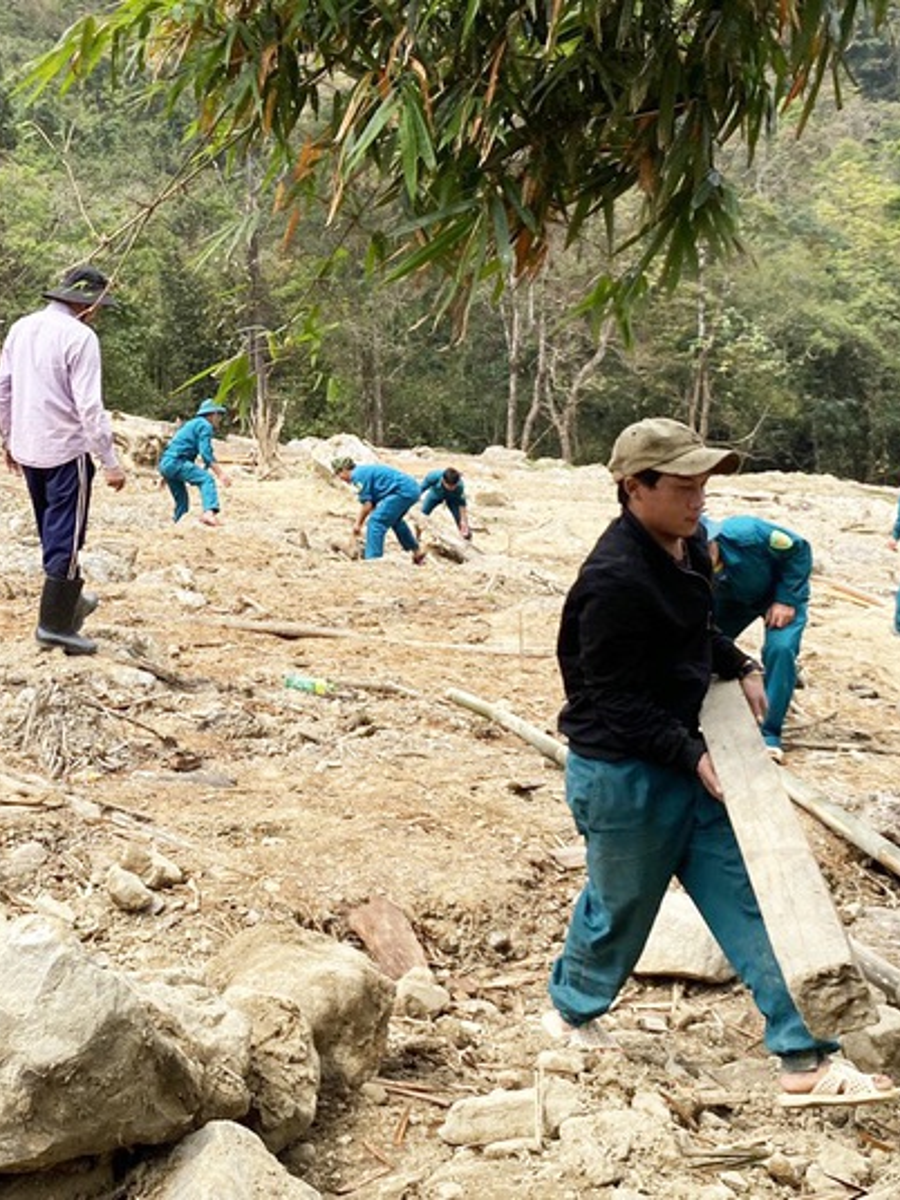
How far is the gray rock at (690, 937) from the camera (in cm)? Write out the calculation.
Edges: (634, 972), (734, 972)
Real size ≈ 29.3 cm
Size in the image = 734 - 634 = 100 px
Focal length ≈ 1520 px
Depth = focal length · real size / size in the image = 1520 · 29.3 / 100 = 445.4 cm
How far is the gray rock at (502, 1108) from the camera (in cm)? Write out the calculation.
Edges: (438, 1135), (583, 1098)
Real size ≈ 31.3 cm
Size in the image = √((583 - 438)² + (1135 - 1098)²) = 150 px
Depth = focal length · real size / size in the image = 1520 · 31.3 / 150 = 317.2 cm
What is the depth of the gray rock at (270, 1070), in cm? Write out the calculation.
Edges: (244, 987), (279, 1153)
Real size ≈ 34.4 cm
Size in the image = √((279 - 244)² + (1153 - 987)²) = 170 px
Depth = focal length · real size / size in the image = 1520 · 34.4 / 170 = 307.6 cm
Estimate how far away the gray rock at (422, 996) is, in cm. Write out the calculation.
Edges: (394, 1000), (452, 1000)
Real size ≈ 15.3 cm
Size in the image = 452 - 394 = 58 px
Depth = focal length · real size / size in the image = 1520 · 15.3 / 58 = 401.0 cm
